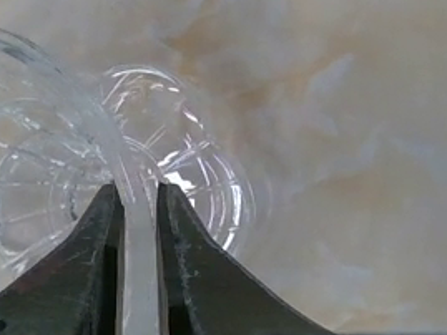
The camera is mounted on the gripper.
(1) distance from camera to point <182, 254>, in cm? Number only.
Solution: 10.2
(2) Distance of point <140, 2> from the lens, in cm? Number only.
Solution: 22.2
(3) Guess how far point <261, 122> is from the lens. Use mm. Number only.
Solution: 214
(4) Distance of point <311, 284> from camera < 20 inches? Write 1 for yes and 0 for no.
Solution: 1
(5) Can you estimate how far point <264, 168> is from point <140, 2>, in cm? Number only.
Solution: 7.2
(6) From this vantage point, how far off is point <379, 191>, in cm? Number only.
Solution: 20.6
